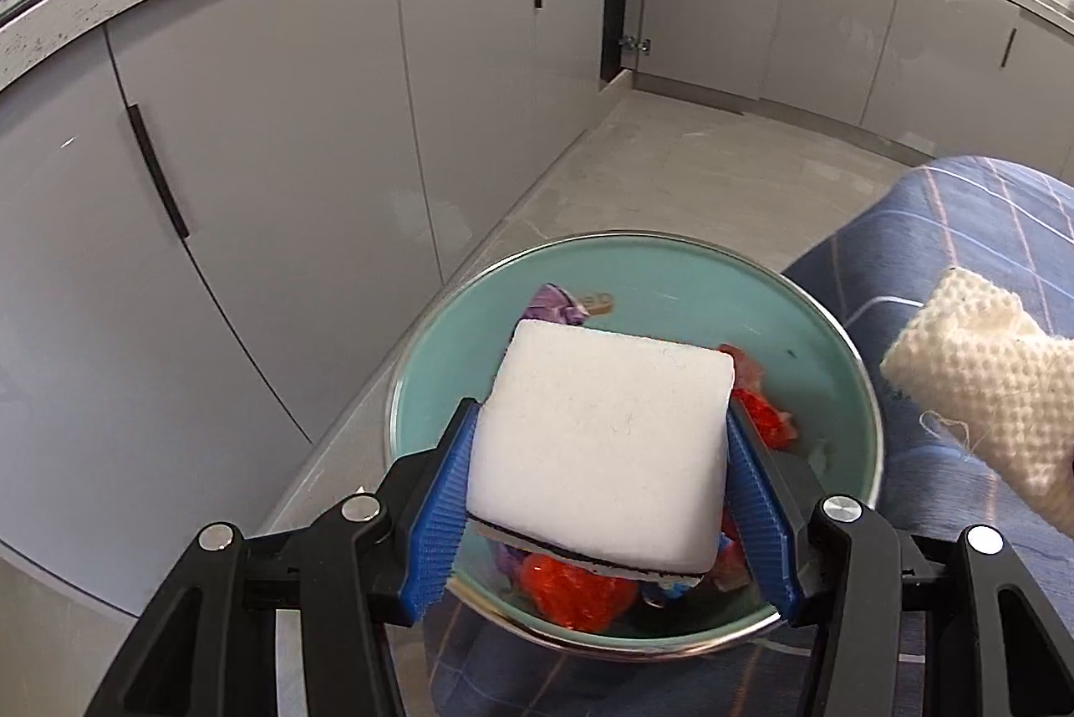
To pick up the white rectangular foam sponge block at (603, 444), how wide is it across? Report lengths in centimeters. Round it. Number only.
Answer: 6
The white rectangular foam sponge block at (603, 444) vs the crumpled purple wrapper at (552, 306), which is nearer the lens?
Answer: white rectangular foam sponge block
